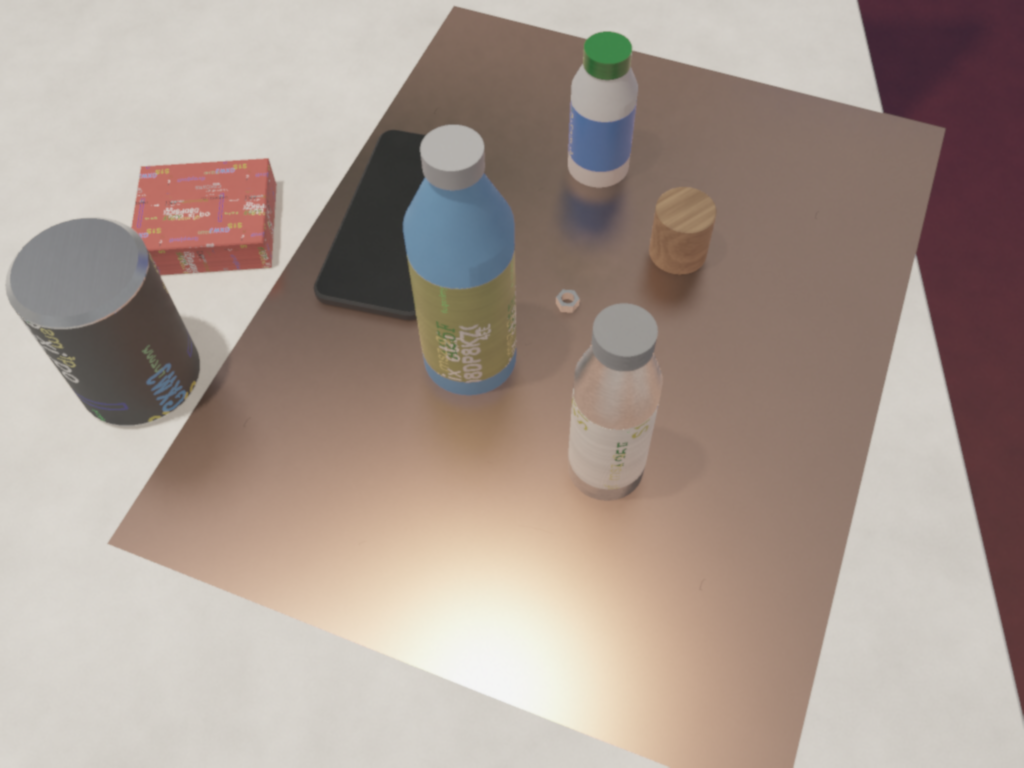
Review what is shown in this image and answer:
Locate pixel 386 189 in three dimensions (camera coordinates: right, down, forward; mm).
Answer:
(-86, -133, 695)

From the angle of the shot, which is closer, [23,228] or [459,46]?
[23,228]

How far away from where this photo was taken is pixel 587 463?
1.801 feet

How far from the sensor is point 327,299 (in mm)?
648

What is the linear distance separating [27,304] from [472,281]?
0.228 metres

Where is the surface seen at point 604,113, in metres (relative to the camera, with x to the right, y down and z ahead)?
(0.059, -0.172, 0.647)

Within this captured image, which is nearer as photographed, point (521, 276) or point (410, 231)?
point (410, 231)

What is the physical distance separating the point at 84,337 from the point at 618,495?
298 mm

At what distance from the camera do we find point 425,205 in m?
0.500

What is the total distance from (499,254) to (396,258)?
0.531ft

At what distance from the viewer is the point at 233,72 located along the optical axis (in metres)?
0.771

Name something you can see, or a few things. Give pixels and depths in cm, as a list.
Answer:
- nut [567,306]: 64.3 cm
- bottle [462,265]: 51.1 cm

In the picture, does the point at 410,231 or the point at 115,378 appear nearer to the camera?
the point at 410,231

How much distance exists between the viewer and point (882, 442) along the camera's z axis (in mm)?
597

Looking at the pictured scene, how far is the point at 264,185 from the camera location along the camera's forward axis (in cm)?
67.3

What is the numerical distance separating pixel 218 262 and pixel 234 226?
0.086ft

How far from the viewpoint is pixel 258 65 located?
775 mm

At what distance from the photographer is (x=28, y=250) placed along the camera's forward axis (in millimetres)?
540
